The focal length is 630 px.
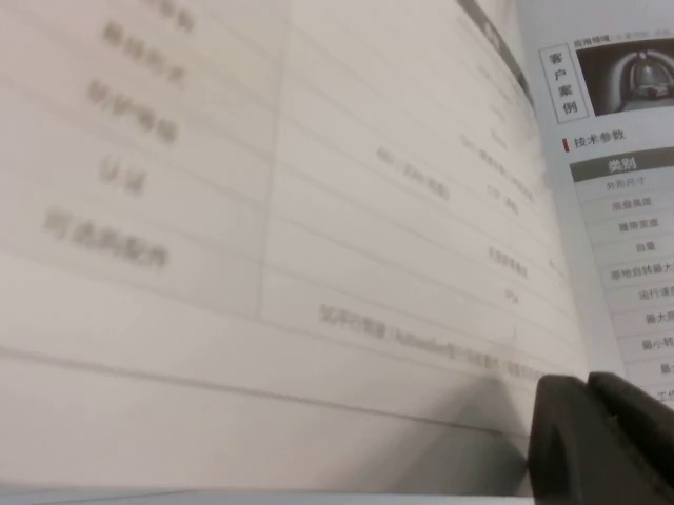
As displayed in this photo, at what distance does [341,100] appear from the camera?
110 millimetres

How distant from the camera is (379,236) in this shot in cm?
10.7

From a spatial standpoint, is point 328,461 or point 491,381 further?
point 491,381

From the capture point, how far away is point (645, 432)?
89 millimetres

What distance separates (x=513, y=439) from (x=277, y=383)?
58mm

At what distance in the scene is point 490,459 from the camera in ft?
0.369

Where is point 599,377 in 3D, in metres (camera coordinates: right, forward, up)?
(0.045, 0.108, -0.020)

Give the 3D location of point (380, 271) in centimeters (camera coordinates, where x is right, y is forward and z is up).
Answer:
(0.8, 10.5, -0.2)

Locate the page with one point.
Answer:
(264,242)

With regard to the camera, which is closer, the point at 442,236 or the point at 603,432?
the point at 603,432

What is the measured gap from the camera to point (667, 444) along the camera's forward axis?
0.086 meters

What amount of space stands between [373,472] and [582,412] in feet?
0.105

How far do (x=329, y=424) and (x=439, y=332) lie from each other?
0.033m

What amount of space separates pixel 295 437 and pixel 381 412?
0.018m

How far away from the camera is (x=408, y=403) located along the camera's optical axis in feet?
0.331

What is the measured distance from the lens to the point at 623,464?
0.264 feet

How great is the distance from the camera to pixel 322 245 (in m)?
0.096
